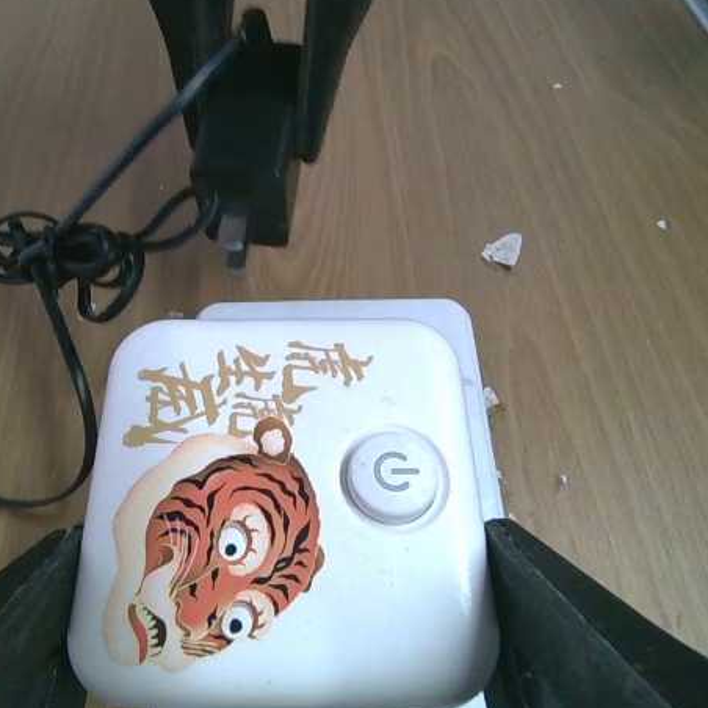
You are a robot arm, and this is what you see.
Q1. Does the tiger sticker near (215, 528) have a width larger than 0.01 m? True or false?
A1. True.

Q2. How far does the camera sit from the tiger sticker near (215, 528)?
A2. About 0.082 m.

